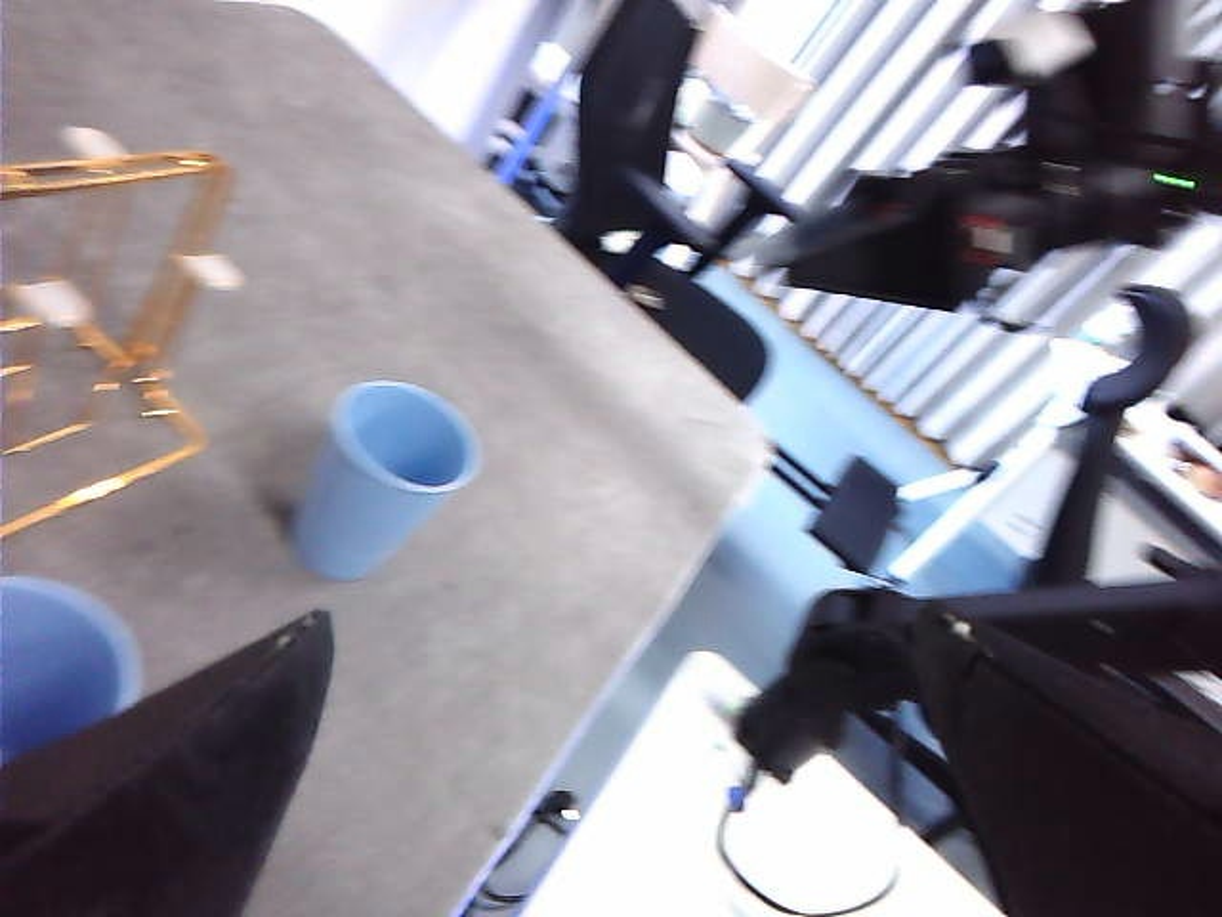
> Checking: how far is the cup near column 382, row 478 from the rack near column 104, row 323?
(1) 40 cm
(2) 15 cm
(3) 24 cm
(4) 65 cm
3
> Sanity check: how long is the cup near column 382, row 478 really?
(1) 13 cm
(2) 7 cm
(3) 23 cm
(4) 4 cm
1
> need width of the cup near column 382, row 478
(1) 4 cm
(2) 14 cm
(3) 7 cm
3
> What's the camera depth reading for the rack near column 104, row 323?
(1) 120 cm
(2) 56 cm
2
